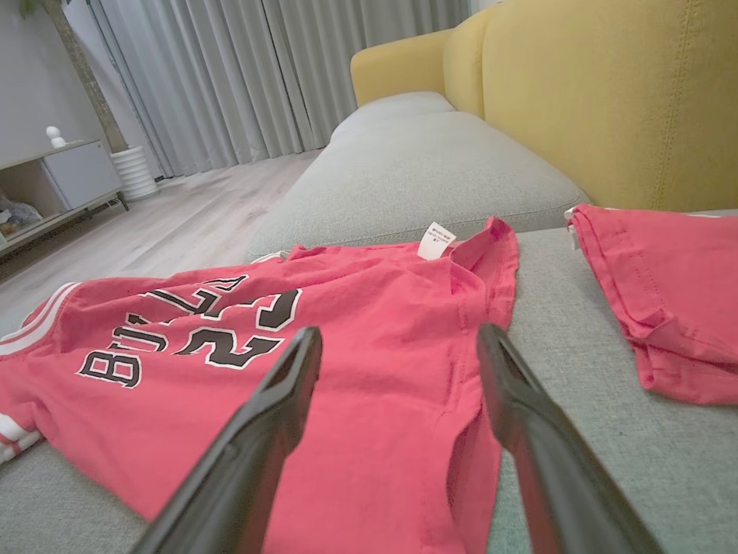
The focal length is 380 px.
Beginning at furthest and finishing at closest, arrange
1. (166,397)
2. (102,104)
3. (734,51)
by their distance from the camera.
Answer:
(102,104)
(734,51)
(166,397)

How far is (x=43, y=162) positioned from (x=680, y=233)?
2.93 m

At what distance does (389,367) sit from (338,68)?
3.62 metres

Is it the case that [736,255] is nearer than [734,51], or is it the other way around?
[736,255]

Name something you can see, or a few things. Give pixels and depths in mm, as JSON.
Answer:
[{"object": "curtains", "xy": [223, 73], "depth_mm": 3426}, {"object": "floor", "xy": [192, 221], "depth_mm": 2206}, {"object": "backrest", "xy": [673, 97], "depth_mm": 425}]

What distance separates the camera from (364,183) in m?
0.69

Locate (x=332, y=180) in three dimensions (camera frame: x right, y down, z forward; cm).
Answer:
(-6.9, -18.6, 77.1)

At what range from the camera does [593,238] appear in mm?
236

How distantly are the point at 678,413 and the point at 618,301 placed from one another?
71mm

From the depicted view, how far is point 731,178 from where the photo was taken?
1.415ft

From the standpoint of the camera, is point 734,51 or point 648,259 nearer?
point 648,259

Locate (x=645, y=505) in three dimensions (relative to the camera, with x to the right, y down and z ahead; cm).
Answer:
(10.6, 8.8, 13.2)

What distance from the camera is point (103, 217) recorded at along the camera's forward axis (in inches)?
110.09

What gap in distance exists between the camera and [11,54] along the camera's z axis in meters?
2.53

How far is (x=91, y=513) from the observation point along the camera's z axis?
184mm

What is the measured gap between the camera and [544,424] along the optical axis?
0.07 metres

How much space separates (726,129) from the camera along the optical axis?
413mm

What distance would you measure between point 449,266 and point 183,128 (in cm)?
400.0
